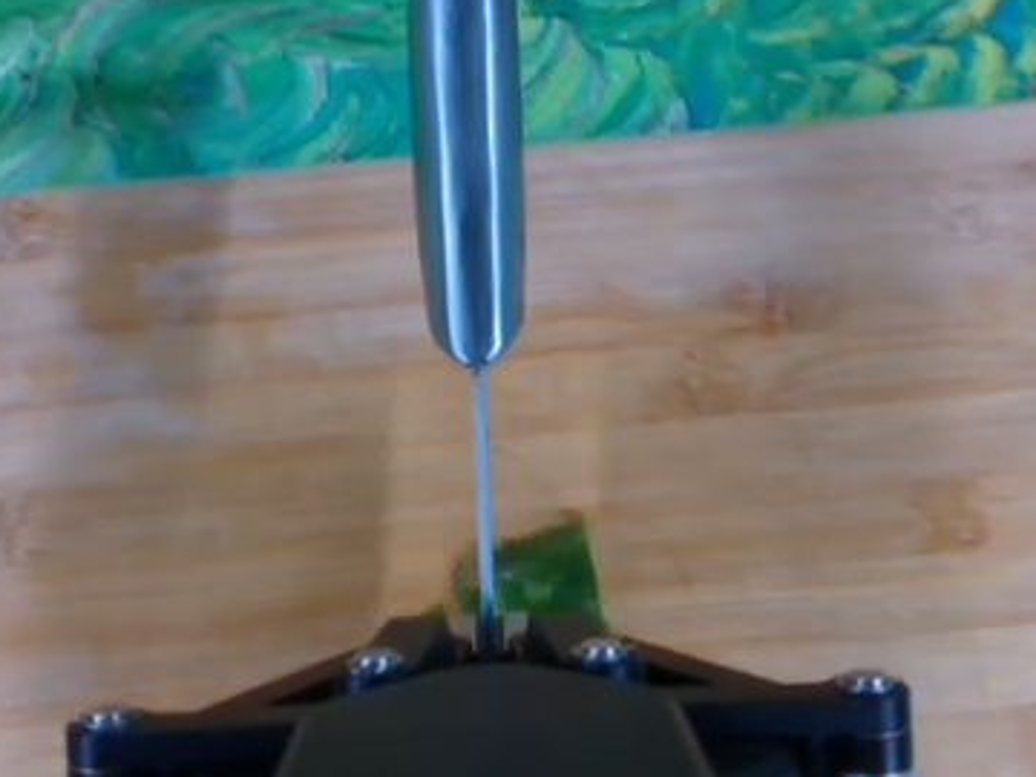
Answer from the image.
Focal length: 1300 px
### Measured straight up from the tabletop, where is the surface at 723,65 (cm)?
Approximately 0.0 centimetres

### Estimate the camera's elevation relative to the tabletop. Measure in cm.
Approximately 36.4 centimetres

